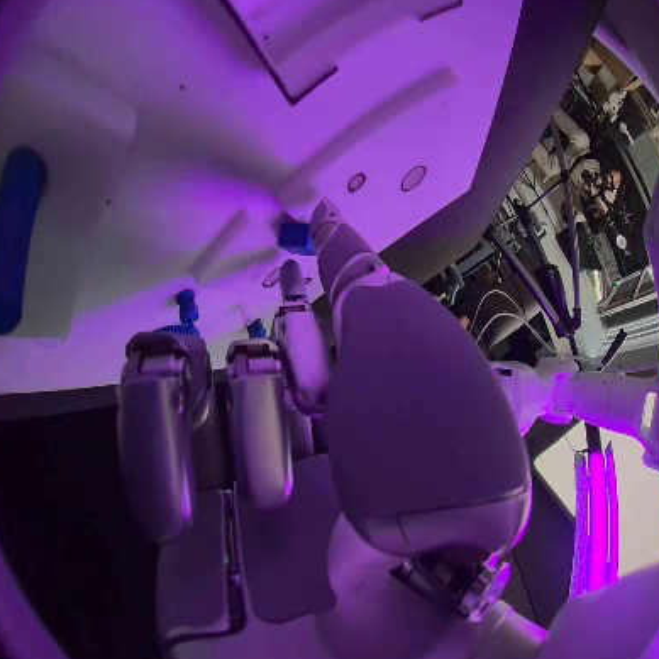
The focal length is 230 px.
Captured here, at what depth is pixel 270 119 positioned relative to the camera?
7.7cm

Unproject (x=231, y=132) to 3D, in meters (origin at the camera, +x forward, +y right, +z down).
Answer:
(0.074, -0.041, -0.063)

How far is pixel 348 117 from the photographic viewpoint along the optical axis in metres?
0.09

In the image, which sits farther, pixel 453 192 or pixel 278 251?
pixel 453 192

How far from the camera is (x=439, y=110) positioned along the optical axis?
9.4cm

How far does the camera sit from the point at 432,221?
25.6 centimetres

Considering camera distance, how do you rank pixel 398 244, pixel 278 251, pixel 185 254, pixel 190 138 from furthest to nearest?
pixel 398 244, pixel 278 251, pixel 185 254, pixel 190 138

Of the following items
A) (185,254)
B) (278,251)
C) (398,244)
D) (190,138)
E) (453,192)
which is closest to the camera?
(190,138)

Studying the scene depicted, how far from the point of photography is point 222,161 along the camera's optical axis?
0.08 m

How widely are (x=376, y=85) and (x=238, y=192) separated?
3.11 inches

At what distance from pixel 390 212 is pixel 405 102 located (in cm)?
8.7

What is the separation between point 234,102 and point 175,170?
0.03m

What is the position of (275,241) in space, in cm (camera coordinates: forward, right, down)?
(13.9, -3.5, -4.5)

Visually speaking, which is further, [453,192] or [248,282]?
[453,192]

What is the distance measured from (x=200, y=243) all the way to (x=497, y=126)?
0.24 meters

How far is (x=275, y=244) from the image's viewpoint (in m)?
0.14

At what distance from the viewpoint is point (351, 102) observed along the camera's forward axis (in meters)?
0.08

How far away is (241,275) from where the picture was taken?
0.15 meters

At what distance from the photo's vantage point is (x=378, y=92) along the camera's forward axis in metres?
0.08

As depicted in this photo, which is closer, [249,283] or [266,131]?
[266,131]

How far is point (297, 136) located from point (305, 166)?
0.054 ft

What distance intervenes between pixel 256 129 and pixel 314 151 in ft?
0.11

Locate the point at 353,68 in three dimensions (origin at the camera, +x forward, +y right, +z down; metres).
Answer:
(0.070, 0.008, -0.087)
